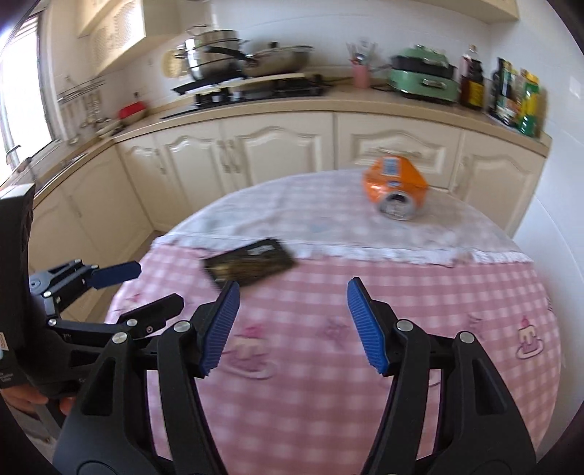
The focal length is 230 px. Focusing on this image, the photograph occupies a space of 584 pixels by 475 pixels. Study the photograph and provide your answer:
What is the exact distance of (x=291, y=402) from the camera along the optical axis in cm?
13.6

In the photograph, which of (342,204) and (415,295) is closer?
(415,295)

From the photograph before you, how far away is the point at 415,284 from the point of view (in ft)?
0.674

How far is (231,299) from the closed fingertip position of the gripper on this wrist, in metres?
0.043

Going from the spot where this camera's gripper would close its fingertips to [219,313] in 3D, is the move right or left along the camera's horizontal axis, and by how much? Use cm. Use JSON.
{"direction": "left", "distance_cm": 3.1}

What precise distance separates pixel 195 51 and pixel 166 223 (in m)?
1.036

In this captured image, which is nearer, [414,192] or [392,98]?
[414,192]

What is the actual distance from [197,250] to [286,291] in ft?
0.450

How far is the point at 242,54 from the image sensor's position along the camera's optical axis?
636mm

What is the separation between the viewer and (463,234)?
243 mm

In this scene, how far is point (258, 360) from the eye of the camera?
166 mm

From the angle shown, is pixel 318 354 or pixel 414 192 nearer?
pixel 318 354

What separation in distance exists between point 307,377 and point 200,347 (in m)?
0.128

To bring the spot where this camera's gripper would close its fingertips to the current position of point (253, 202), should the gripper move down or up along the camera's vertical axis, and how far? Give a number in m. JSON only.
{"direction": "up", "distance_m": 0.072}

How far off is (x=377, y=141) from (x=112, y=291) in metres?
1.611

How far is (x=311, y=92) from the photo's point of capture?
0.735 meters

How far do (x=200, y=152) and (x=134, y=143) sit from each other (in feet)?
1.595

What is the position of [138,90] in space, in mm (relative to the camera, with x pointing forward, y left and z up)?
(1297, 1294, 1125)

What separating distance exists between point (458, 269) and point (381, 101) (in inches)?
21.55

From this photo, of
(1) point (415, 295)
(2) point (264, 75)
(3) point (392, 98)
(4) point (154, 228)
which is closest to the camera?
(1) point (415, 295)

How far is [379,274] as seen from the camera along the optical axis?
22.3 centimetres

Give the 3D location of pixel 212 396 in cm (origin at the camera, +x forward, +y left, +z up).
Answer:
(13.9, 6.8, -14.3)

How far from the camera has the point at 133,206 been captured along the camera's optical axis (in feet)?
3.899

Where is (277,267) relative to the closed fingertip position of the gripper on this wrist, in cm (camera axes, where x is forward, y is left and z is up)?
(11.0, 1.8, -0.9)

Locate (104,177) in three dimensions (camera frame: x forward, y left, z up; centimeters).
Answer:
(93.1, 108.7, 27.1)

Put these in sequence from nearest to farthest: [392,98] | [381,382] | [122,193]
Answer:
[381,382]
[392,98]
[122,193]

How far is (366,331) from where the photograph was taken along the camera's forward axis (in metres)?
0.085
